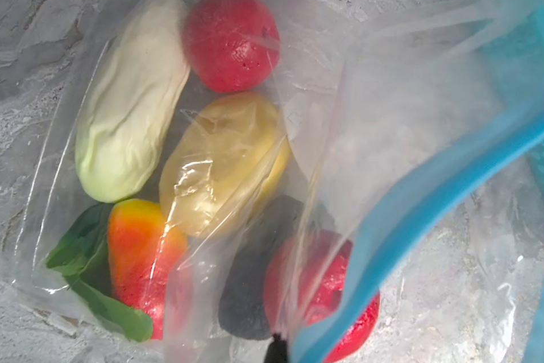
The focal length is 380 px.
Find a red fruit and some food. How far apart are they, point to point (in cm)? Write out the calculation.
Red fruit: pixel (232, 34), depth ≈ 22.8 cm
Food: pixel (141, 77), depth ≈ 22.3 cm
Difference in the image plane ≈ 5.8 cm
Depth difference = 22.8 − 22.3 = 0.5 cm
Total distance = √(difference in the image plane² + depth difference²) = √(5.8² + 0.5²) = 5.8 cm
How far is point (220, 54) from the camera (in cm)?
22.8
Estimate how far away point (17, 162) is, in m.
0.257
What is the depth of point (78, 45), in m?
0.269
